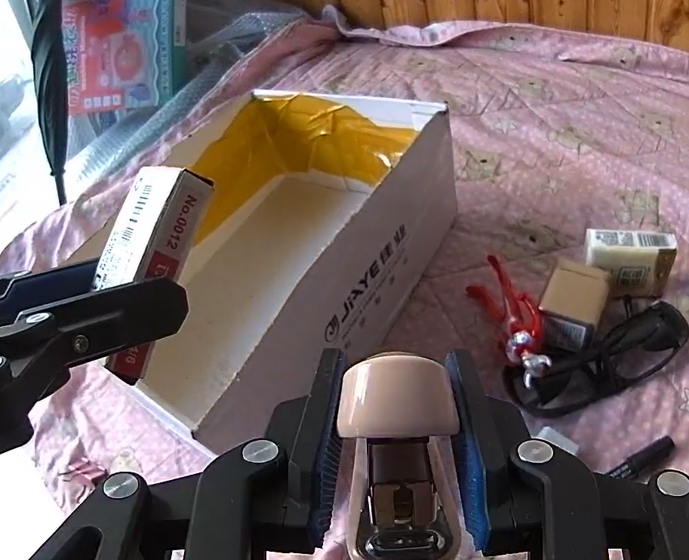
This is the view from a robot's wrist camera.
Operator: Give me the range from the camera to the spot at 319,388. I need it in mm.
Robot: 105 mm
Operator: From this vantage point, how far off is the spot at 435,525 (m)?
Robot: 0.092 m
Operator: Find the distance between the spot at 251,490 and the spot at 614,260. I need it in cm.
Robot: 32.5 cm
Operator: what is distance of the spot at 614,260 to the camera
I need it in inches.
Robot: 12.2 in
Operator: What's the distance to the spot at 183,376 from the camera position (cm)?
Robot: 38.8 cm
